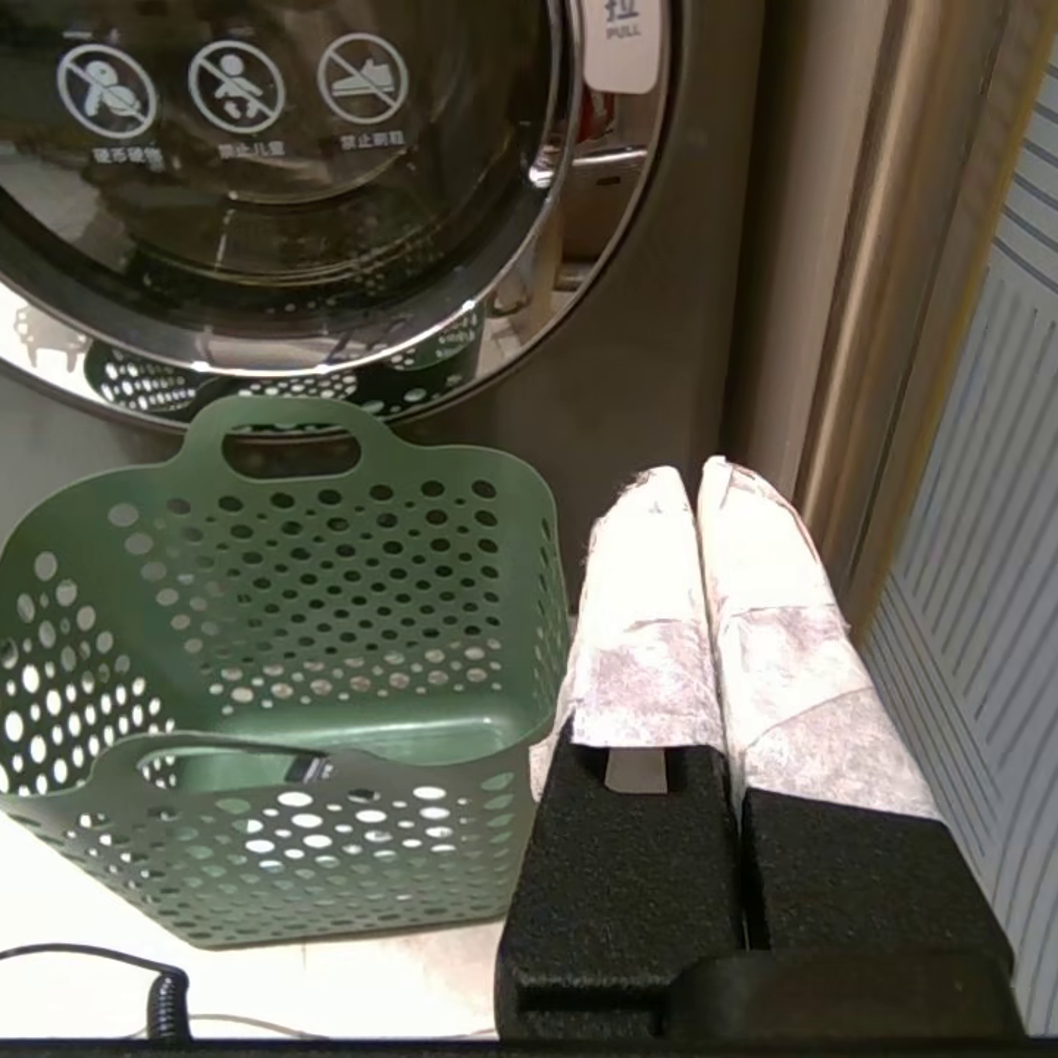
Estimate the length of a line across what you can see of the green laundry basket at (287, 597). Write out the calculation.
Real size ≈ 40.3 cm
Endpoints: (180, 936), (348, 406)
Size in the image = √((348 - 180)² + (936 - 406)²) = 556 px
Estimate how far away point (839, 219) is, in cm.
68.4
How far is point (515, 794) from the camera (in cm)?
59.3
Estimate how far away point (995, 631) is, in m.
0.376
